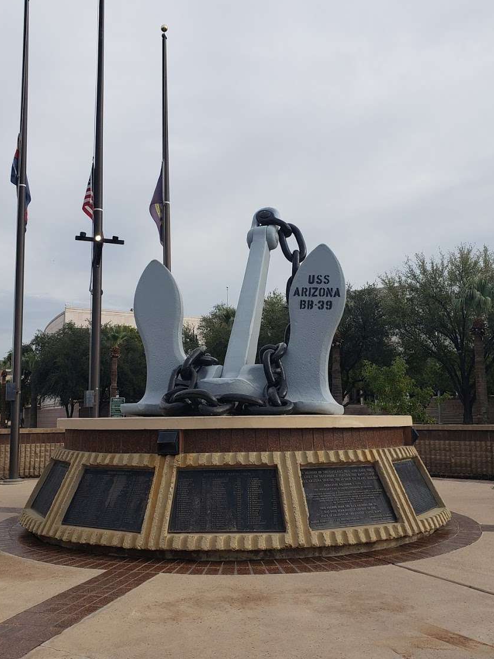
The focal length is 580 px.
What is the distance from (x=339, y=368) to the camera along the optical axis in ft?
99.0

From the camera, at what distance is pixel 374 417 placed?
26.8 ft

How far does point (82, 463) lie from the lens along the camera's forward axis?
7676 millimetres

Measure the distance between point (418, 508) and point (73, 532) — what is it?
14.7ft

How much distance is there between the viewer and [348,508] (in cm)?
707

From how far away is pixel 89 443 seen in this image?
314 inches

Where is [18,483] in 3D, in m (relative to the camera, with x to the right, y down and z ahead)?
(-5.72, 3.84, 14.56)

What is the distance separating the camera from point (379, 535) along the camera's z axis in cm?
692

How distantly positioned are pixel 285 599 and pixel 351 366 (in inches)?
1193

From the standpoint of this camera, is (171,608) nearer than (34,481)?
Yes

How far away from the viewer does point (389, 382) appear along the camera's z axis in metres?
25.0

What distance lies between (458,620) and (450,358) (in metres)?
29.5

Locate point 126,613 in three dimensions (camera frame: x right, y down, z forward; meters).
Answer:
(-0.98, 2.30, 4.74)

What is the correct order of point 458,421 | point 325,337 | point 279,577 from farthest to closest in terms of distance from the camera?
point 458,421 → point 325,337 → point 279,577

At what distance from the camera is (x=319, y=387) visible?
30.0 feet

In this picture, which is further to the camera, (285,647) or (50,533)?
(50,533)

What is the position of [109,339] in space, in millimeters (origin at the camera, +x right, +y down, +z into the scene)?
(-9529, 660, 40340)

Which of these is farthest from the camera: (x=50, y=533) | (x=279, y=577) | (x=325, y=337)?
(x=325, y=337)

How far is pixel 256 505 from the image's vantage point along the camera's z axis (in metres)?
6.74

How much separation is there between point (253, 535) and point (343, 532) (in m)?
1.06

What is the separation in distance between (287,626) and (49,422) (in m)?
61.8

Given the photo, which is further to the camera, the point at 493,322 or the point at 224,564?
the point at 493,322

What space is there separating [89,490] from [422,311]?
90.0 feet
